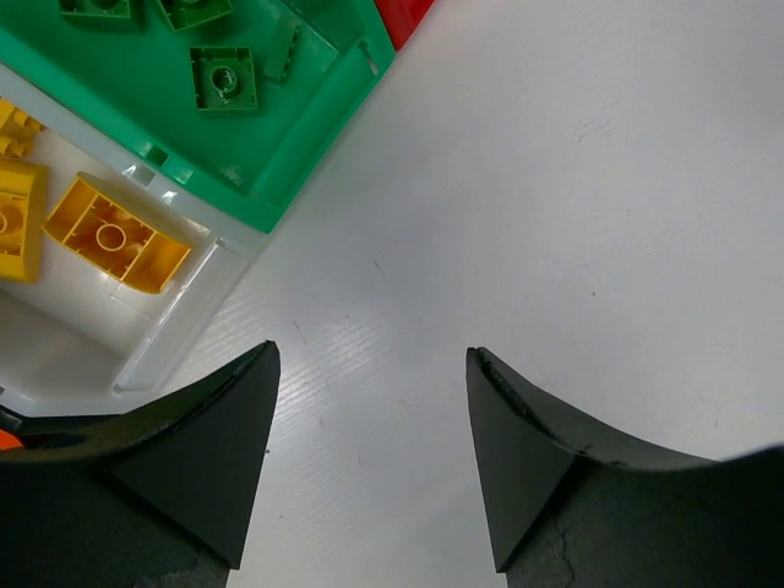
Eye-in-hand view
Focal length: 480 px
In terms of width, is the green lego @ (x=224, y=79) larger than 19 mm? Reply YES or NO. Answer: YES
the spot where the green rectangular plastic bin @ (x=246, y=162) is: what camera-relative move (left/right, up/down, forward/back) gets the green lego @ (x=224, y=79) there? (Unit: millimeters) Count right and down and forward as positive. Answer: [5, 38, 23]
